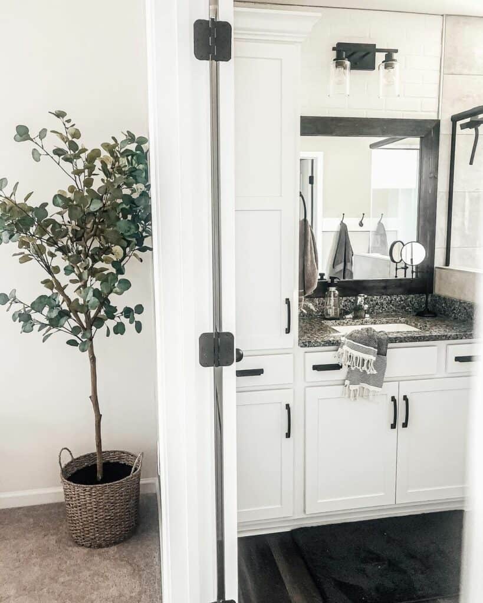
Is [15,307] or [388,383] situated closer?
[388,383]

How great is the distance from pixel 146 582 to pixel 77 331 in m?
0.91

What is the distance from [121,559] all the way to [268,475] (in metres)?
1.16

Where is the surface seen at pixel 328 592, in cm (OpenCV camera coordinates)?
(18, 59, 109)

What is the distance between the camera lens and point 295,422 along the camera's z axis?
3.53 ft

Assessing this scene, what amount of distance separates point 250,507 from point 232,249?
57 centimetres

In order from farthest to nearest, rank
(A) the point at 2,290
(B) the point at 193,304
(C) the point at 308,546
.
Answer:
(A) the point at 2,290
(B) the point at 193,304
(C) the point at 308,546

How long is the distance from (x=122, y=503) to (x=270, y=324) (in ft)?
4.32

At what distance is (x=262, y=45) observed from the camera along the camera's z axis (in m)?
0.99

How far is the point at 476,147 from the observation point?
788 mm

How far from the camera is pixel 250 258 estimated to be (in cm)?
110

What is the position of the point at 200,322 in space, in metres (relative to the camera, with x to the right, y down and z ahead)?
(-0.10, 0.05, 1.31)

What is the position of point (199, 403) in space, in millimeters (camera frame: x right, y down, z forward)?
(-105, 252, 1346)

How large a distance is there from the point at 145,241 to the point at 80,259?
0.42m

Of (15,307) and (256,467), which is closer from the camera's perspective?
(256,467)

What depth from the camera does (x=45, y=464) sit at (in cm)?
236

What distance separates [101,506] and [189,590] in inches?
28.7

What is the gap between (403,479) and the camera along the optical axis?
97cm

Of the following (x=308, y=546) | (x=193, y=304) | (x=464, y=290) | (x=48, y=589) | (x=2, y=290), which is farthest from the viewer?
(x=2, y=290)

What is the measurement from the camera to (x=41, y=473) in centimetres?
236

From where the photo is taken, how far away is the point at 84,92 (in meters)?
2.17

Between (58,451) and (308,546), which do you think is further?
(58,451)

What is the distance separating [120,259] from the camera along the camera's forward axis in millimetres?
1961
